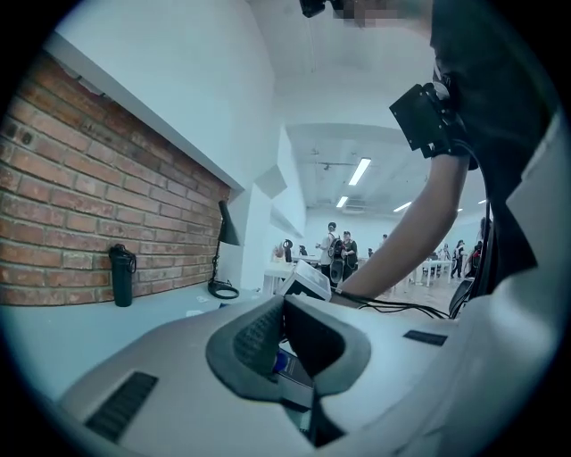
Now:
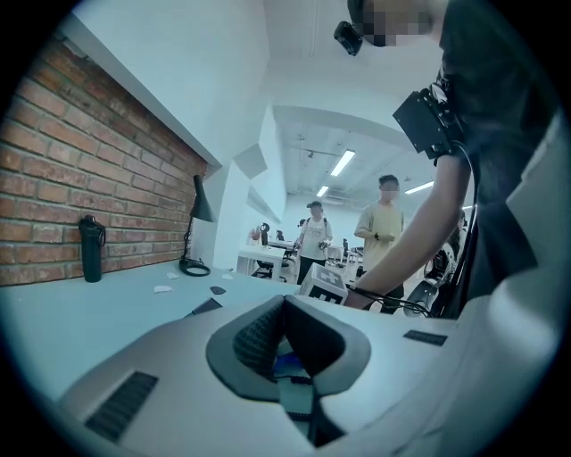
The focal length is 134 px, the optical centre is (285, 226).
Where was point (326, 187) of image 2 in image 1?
[346, 198]
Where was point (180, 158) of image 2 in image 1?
[204, 185]
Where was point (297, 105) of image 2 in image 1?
[309, 122]
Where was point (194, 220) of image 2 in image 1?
[222, 243]
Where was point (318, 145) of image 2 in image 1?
[333, 157]
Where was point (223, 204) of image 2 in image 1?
[248, 226]
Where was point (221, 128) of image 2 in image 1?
[240, 154]
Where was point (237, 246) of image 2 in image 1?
[263, 265]
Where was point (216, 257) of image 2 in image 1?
[243, 278]
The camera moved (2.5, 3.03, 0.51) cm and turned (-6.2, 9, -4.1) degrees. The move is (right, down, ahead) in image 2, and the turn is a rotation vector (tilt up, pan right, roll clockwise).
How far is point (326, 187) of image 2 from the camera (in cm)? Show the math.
In image 1: (346, 198)
Lens distortion: small
Corrected for the turn = (346, 198) rotated by (6.2, -9, 4.1) degrees = (326, 188)
Parallax in y = 188 - 187 = 1 px, too small to triangulate
Estimated depth ~ 481.3 cm
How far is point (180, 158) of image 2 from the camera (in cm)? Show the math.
In image 1: (204, 185)
Lens distortion: too large to triangulate
Estimated depth ~ 60.0 cm
